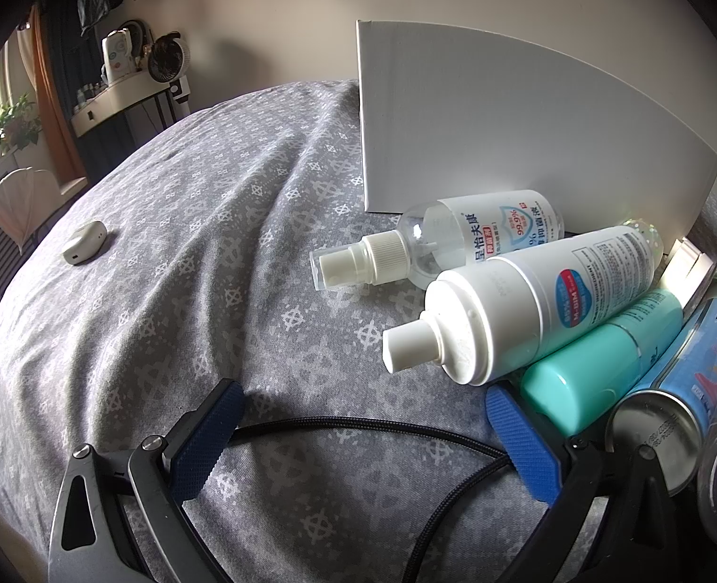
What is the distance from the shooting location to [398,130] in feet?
0.578

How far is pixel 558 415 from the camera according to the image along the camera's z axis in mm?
90

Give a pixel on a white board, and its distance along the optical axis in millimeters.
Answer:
(507, 125), 153 millimeters

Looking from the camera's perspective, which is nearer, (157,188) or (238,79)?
(157,188)

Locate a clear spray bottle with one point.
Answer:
[437, 239]

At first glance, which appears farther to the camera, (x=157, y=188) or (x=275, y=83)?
(x=275, y=83)

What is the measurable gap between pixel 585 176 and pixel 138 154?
2.841 ft

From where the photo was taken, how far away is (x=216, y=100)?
3.777ft

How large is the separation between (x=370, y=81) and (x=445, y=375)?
0.608 feet

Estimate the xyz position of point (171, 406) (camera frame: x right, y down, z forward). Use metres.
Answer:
(-0.114, 0.069, 0.140)

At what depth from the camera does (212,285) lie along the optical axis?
189 millimetres

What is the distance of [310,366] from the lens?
0.158m

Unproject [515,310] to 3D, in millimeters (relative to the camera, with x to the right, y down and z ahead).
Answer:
(62, 7, 103)

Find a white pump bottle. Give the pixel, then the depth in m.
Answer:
(531, 305), 0.104 m

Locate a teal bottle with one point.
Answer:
(602, 356)

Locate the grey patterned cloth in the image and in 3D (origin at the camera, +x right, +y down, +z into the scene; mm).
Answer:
(176,267), at (-138, -19, 189)

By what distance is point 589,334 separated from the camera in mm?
110

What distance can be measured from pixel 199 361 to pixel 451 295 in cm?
15.0

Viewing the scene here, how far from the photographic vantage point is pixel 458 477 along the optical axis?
0.371ft

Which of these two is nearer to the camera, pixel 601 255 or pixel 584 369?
pixel 584 369

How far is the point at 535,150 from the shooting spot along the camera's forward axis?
15.9cm

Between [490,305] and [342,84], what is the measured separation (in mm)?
659

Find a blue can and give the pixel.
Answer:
(672,400)
